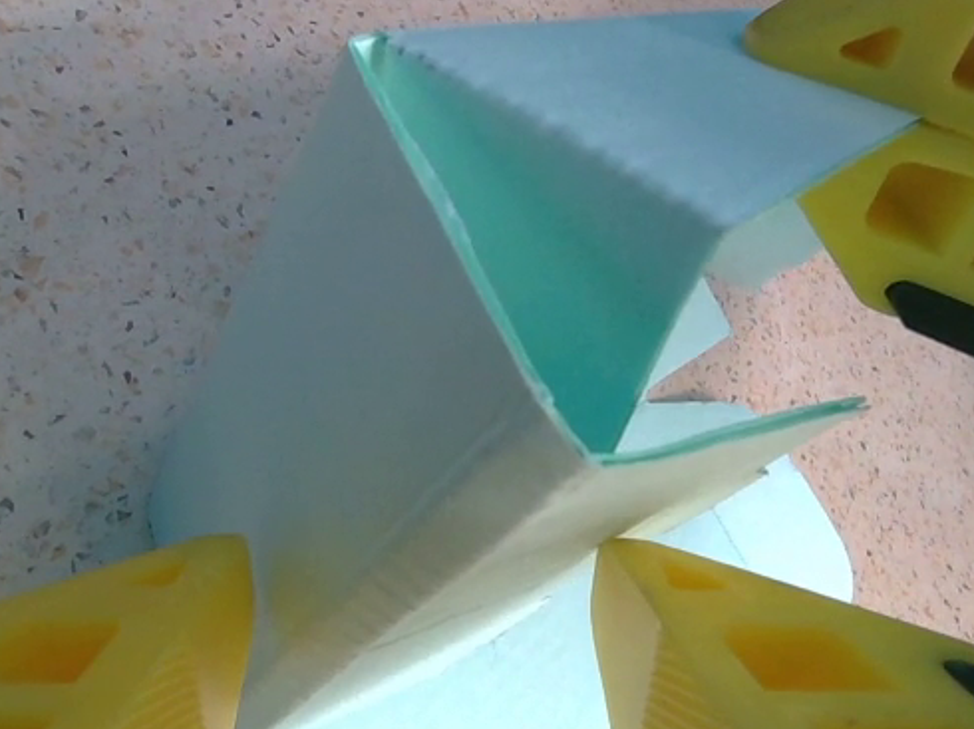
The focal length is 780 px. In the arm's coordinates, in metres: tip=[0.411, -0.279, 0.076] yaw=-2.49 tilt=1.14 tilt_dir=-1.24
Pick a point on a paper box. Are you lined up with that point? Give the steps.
Paper box: at (432, 394)
Where the gripper would land if it went straight down: (421, 577)
Gap right in the image ≈ -0.018 m
Gap up in the image ≈ 0.008 m
Image right, in the arm's axes = (cos(yaw), sin(yaw)) = (cos(-2.49), sin(-2.49)) = (-0.795, -0.606)
Image up, in the arm's axes = (-sin(yaw), cos(yaw)) = (0.606, -0.795)
Move = gap right × image right + gap up × image up = -0.018 × (-0.795, -0.606) + 0.008 × (0.606, -0.795) = (0.019, 0.005) m
New position = tip + move = (0.411, -0.279) + (0.019, 0.005) = (0.430, -0.274) m
Length of the move = √(0.019² + 0.005²) = 0.01965 m
Lined up (within 0.02 m)? 0.01965 < 0.02, so yes
